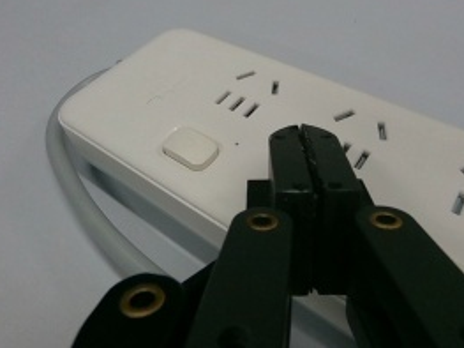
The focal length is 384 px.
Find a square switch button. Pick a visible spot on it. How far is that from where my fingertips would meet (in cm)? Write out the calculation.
Where the fingertips would meet: at (295, 165), depth ≈ 11.2 cm
Square switch button: at (189, 143), depth ≈ 12.2 cm
Ahead = object depth − fingertip depth = 12.2 − 11.2 = 1.0 cm
Right of the fingertips ≈ -3.3 cm
Down from the fingertips ≈ -0.6 cm
Straight-line distance = √(ahead² + right² + down²) = √(1.0² + (-3.3)² + (-0.6)²) = 3.5 cm
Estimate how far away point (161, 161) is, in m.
0.121
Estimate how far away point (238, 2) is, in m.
0.242
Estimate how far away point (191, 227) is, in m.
0.118
